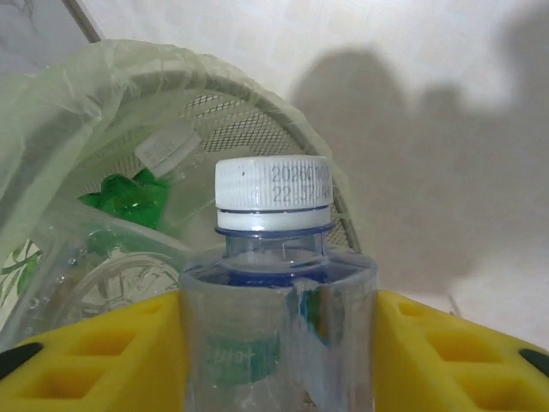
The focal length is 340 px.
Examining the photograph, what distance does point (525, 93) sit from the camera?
318 mm

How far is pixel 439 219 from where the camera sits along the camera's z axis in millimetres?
425

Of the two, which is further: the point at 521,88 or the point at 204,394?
the point at 521,88

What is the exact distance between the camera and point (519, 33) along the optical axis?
295 millimetres

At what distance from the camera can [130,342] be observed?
2.61 inches

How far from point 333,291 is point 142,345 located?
0.041m

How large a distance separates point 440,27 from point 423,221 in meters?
0.227

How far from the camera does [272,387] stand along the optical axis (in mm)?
73

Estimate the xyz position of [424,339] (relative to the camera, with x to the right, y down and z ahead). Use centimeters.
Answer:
(3.0, 2.7, 6.7)

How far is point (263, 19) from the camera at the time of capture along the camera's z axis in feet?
1.200

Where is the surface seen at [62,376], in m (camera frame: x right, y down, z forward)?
(-0.038, 0.031, 0.060)

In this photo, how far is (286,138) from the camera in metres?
0.234

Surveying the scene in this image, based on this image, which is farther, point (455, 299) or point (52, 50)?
point (455, 299)

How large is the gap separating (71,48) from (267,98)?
1.129 ft

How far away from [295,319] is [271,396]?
1.9cm

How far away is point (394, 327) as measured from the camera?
0.073 metres

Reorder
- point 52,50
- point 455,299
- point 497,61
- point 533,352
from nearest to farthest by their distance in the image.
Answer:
point 533,352 < point 497,61 < point 52,50 < point 455,299

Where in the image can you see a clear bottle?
(274, 283)
